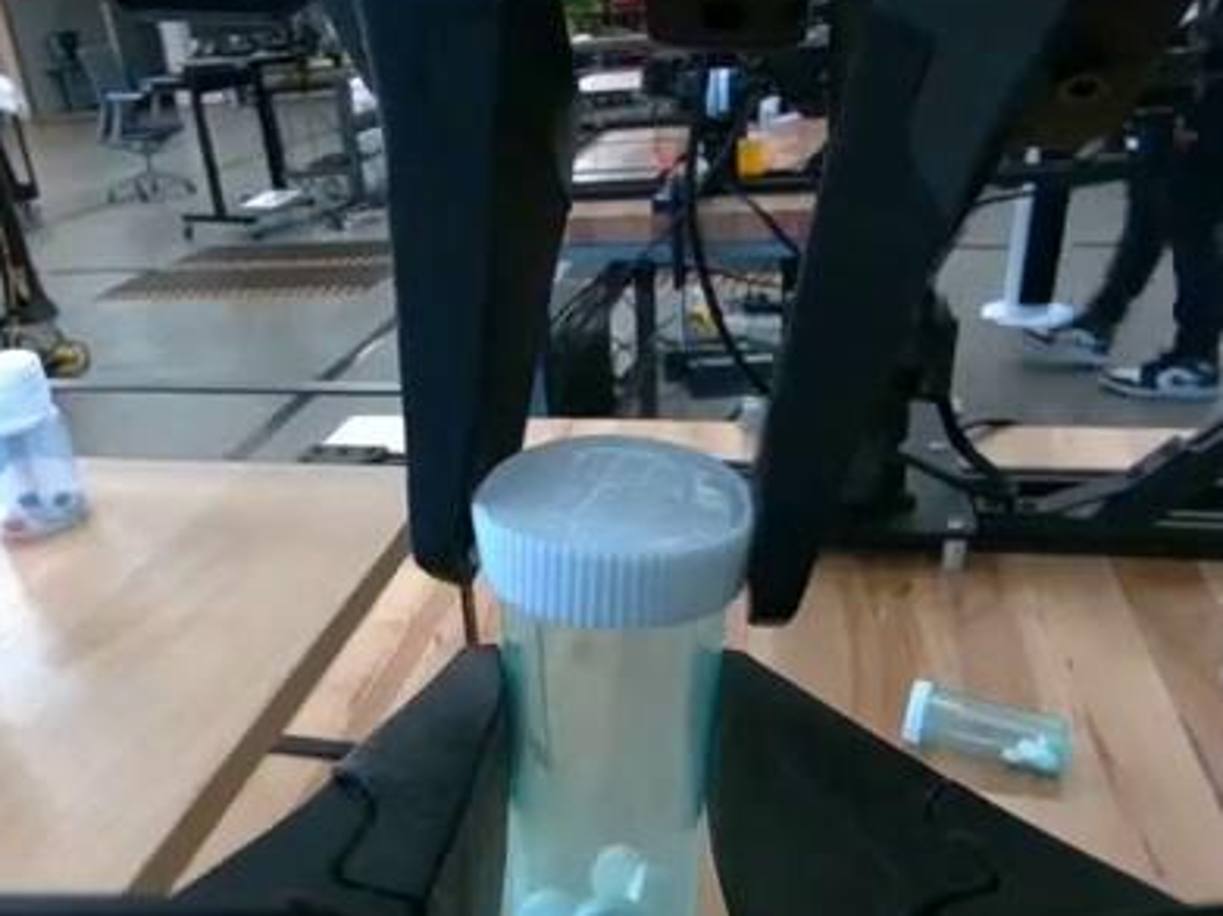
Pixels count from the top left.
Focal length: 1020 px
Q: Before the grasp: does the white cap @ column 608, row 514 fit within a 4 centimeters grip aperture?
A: Yes
